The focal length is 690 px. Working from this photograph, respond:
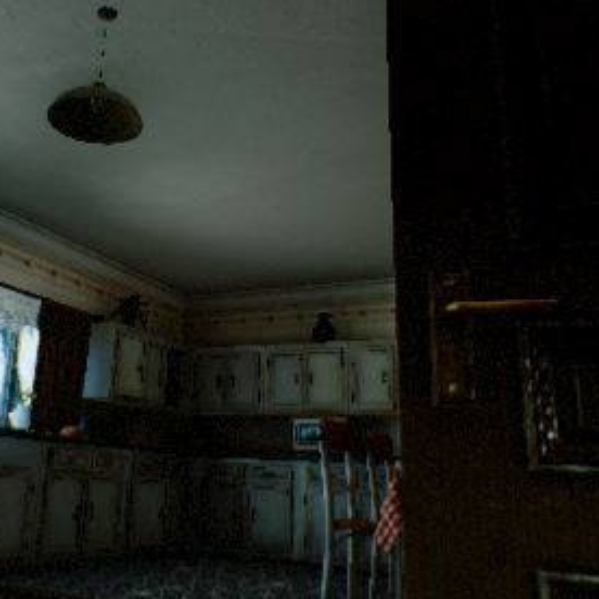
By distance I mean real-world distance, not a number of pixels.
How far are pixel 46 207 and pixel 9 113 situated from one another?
71.3 inches

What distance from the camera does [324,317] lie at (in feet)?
28.1

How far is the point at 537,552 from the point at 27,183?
5.55m

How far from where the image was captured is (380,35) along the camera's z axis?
153 inches

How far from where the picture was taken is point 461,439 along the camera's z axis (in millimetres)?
1219

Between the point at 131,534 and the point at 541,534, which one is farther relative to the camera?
the point at 131,534

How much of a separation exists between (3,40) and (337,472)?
216 inches

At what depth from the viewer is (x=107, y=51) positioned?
3.91m

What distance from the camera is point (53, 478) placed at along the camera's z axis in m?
5.98

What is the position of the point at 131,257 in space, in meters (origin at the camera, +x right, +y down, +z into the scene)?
(-1.98, -0.51, 7.82)

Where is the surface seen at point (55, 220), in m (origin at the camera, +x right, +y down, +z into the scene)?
(-2.48, -0.81, 6.66)

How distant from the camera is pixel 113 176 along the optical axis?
565 centimetres

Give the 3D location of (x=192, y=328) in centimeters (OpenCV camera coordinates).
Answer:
(-154, 38, 953)

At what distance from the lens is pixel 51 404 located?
270 inches

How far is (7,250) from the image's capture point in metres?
6.55

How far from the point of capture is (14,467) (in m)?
5.56

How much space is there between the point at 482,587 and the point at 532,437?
0.80ft

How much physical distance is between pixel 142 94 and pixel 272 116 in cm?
90

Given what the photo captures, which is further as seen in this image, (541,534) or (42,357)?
(42,357)

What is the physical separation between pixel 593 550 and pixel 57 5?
351 cm
